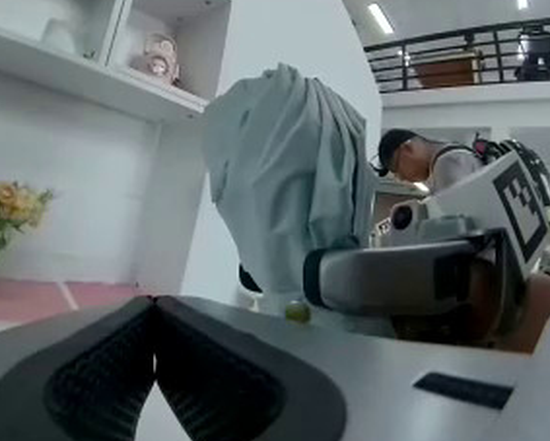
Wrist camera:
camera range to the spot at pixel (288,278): 0.15 m
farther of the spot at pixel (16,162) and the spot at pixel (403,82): the spot at pixel (403,82)
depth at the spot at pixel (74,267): 0.65 m
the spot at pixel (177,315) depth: 0.09 m
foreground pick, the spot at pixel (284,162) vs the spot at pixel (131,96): the spot at pixel (284,162)
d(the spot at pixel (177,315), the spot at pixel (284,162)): 0.08 m
